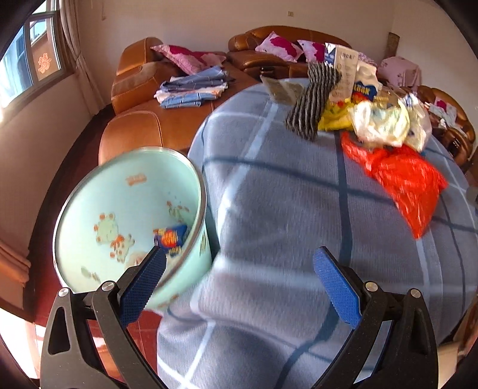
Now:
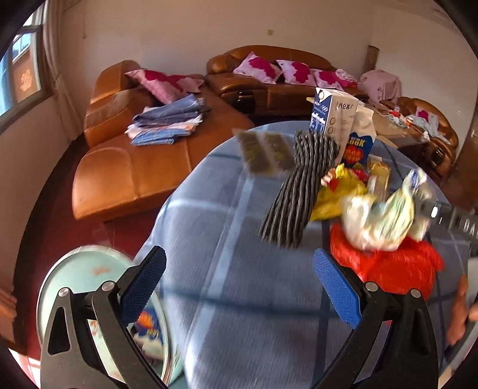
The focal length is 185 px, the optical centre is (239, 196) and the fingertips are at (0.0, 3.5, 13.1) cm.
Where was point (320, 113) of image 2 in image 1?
[328, 61]
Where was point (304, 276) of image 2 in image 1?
[322, 161]
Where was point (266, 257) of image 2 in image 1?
[291, 143]
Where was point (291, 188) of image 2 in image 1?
[306, 93]
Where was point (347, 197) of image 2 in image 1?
[352, 108]
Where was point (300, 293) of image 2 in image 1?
[321, 169]
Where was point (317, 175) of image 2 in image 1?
[325, 88]
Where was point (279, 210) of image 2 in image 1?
[299, 106]
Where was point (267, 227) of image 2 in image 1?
[290, 116]
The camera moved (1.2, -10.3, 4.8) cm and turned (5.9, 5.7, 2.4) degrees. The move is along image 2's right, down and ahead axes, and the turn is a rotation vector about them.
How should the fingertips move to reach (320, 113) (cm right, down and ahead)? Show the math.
Match in image 1: (328, 61)
Lens distortion: too large to triangulate
Depth ~ 21.6 cm
Right of the camera ~ 11.0 cm
Down from the camera ~ -11.3 cm
From the fingertips = (right, down, depth) - fingertips = (11.0, -11.3, 21.6) - (0.0, 3.5, 13.1) = (11.0, -14.8, 8.5) cm
Would closing now pinch that exact spot? no
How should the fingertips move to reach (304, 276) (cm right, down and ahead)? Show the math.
Match in image 1: (322, 161)
Lens distortion: too large to triangulate
Depth ~ 16.1 cm
Right of the camera ~ 6.4 cm
Down from the camera ~ 7.8 cm
From the fingertips = (right, down, depth) - fingertips = (6.4, 7.8, 16.1) - (0.0, 3.5, 13.1) = (6.4, 4.3, 3.0) cm
Would closing now pinch that exact spot? no
